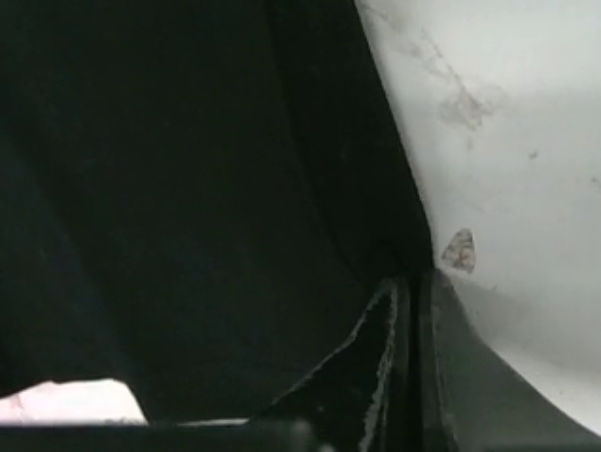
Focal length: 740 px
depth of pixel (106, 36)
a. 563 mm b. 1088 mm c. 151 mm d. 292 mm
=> c
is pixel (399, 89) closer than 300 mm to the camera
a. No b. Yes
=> b
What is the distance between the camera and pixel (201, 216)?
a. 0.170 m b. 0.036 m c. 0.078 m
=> a
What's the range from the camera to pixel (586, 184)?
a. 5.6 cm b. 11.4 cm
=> b
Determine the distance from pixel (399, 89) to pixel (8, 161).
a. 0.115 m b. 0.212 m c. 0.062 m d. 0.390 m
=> a
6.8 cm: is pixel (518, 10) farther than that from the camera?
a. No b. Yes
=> b
